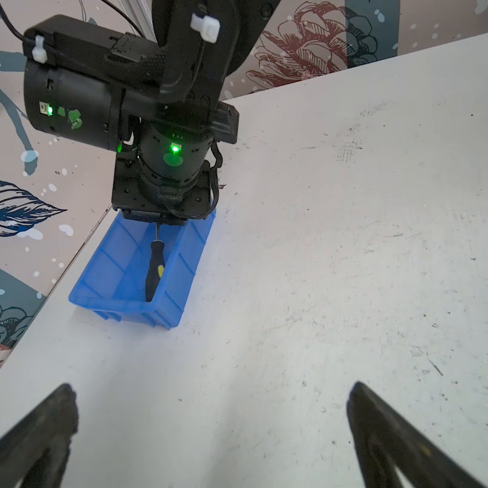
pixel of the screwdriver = (154, 271)
